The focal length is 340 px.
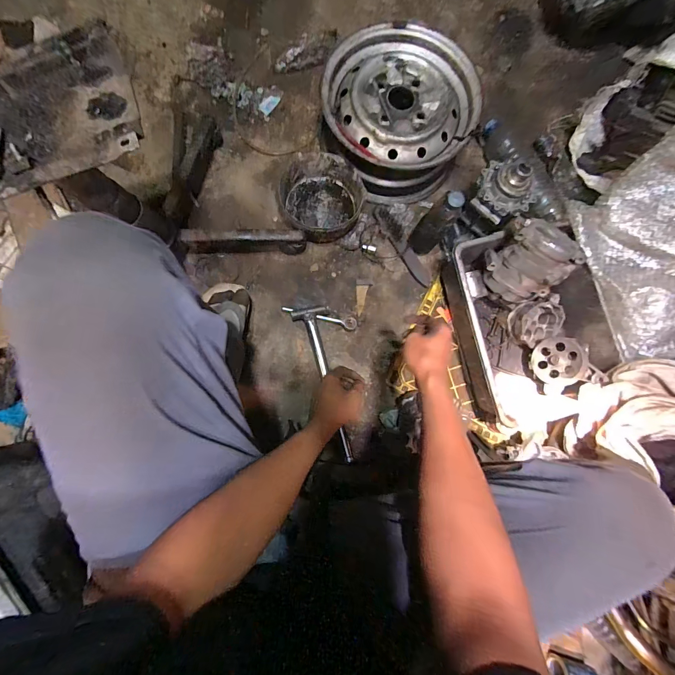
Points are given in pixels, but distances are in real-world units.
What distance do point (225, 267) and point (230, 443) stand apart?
1.846 ft

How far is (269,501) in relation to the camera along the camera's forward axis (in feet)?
1.26

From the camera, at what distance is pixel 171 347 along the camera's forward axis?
267 millimetres

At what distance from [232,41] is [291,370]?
854mm

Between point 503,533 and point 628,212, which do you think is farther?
point 628,212

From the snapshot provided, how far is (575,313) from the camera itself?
77.2 cm

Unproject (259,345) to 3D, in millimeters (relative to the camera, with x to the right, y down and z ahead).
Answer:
(-186, 18, 811)

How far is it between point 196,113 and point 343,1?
520 mm

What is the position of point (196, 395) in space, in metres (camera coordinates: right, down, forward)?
(-0.127, 0.053, 0.309)

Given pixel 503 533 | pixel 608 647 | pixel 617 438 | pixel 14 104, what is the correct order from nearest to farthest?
pixel 503 533, pixel 14 104, pixel 617 438, pixel 608 647

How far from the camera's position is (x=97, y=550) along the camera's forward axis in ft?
1.05

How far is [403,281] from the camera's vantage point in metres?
0.86

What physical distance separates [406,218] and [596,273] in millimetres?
424

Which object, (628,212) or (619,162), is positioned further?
(619,162)

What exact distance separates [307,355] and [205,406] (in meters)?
0.49

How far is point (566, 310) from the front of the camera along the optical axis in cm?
79.0

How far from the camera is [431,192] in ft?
2.80

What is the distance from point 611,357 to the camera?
710 millimetres

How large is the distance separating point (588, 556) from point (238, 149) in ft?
3.31

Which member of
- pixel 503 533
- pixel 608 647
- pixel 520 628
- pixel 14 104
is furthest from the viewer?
pixel 608 647

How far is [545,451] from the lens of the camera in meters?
0.73

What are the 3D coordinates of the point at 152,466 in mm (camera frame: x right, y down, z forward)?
(-165, 115, 306)
